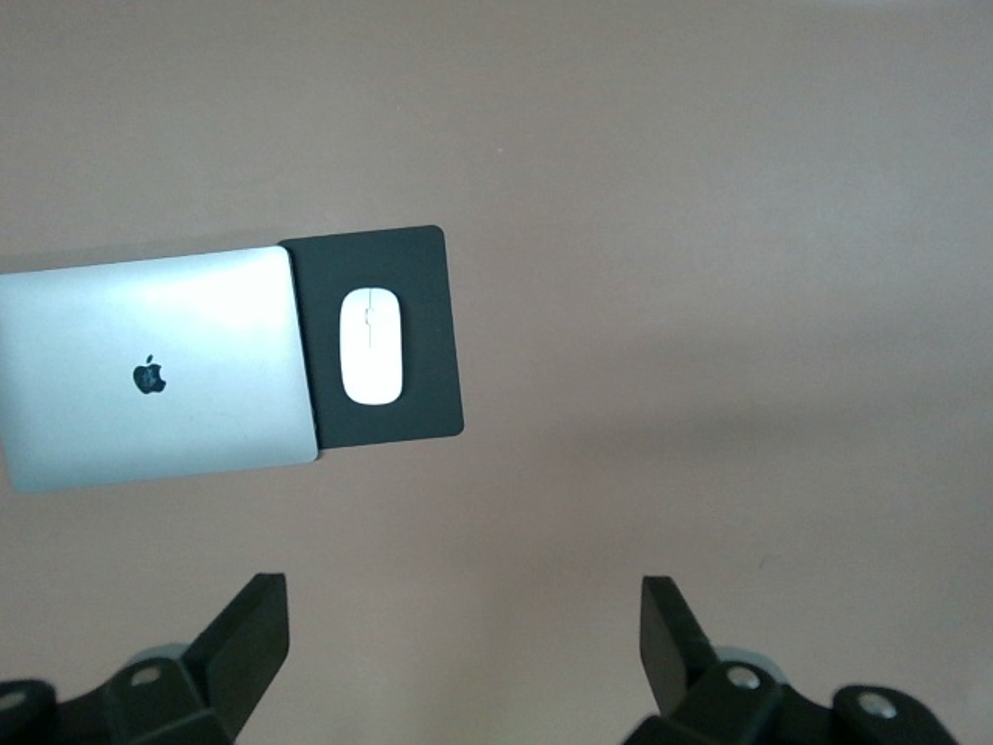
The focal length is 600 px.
Q: Which way is the white mouse located at (370, 309) from the fingertips, left or right, and how far? Tell me briefly.
A: It's 11.6 cm to the left.
Q: I'm the arm. In my wrist camera, how far is the white mouse located at (370, 309) above or below where I'm pointing? Tell me briefly.
A: Offset is 9.2 cm up.
Q: Along the tool's pointing axis, how far past the tip is the white mouse located at (370, 309)? Tell me briefly.
A: 41.8 cm in the pointing direction.
